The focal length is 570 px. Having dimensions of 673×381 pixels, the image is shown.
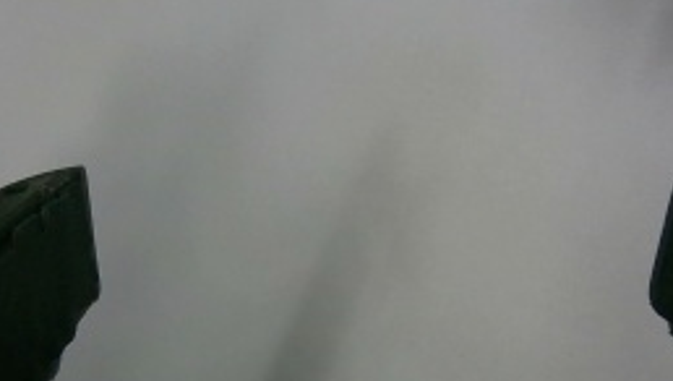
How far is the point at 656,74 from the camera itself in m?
0.26

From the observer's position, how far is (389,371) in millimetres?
211

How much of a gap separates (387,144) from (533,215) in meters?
0.07

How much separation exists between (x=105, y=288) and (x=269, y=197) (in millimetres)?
71

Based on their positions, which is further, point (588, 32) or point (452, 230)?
point (588, 32)

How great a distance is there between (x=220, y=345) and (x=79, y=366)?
1.99 inches

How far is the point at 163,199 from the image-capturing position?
223mm

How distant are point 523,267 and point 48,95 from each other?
8.13 inches

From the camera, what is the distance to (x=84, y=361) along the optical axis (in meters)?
0.20

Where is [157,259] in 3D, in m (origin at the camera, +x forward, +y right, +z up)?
(0.216, -0.068, -0.026)

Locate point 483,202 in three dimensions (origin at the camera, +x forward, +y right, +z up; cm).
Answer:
(23.3, 6.0, -0.5)

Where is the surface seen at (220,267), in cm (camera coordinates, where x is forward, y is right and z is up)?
(21.7, -4.5, -2.9)

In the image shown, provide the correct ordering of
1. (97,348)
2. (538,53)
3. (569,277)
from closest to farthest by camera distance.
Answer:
1. (97,348)
2. (569,277)
3. (538,53)

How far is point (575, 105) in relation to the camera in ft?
0.82

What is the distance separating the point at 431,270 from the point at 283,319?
6.0 centimetres

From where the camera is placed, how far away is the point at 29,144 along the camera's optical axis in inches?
8.87

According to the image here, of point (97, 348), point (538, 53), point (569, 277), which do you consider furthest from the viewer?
point (538, 53)

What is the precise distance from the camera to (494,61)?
0.25 m

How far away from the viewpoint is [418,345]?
21.4cm

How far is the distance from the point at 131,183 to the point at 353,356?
0.359 feet

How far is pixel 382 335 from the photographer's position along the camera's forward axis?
214 mm

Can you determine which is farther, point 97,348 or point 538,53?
point 538,53
